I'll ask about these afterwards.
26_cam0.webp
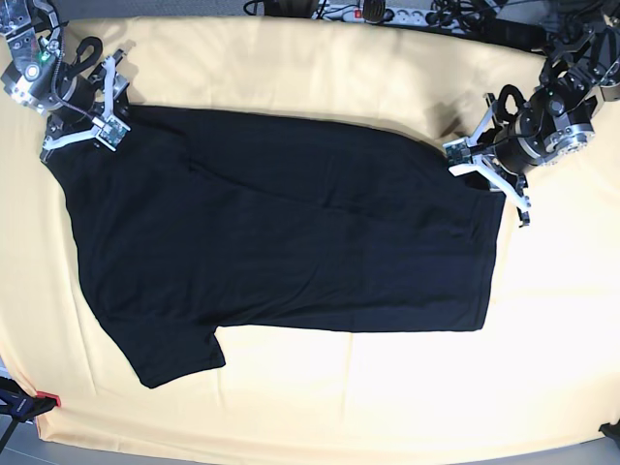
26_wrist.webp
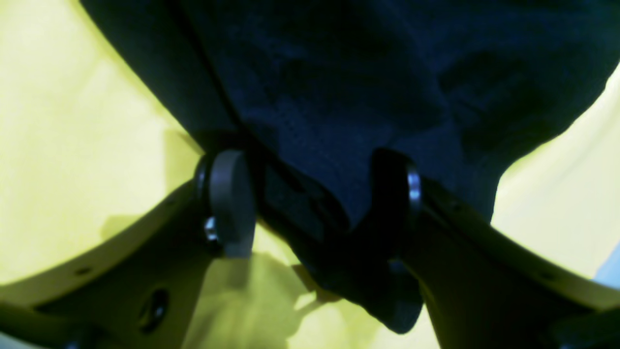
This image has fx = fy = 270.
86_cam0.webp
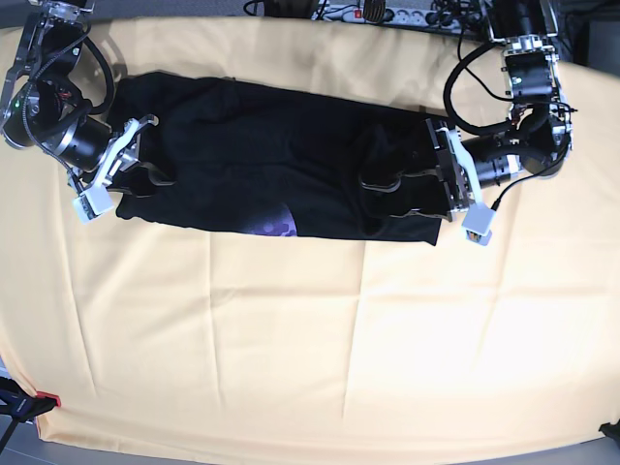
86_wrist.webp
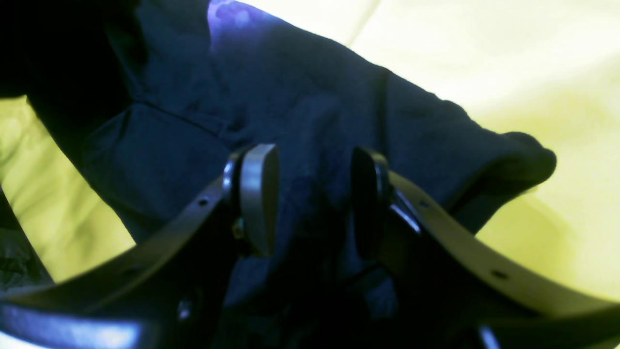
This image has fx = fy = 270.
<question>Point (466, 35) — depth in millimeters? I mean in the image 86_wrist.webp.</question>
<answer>167mm</answer>
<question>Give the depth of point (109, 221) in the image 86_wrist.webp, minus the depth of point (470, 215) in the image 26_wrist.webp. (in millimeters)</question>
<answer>159mm</answer>
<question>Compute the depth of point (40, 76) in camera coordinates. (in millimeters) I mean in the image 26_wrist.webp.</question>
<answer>90mm</answer>
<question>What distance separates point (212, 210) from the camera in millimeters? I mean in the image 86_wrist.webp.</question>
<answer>79mm</answer>
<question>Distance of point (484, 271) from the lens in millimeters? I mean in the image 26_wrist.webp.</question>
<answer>60mm</answer>
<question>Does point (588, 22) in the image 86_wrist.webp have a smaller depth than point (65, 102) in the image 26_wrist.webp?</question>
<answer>no</answer>
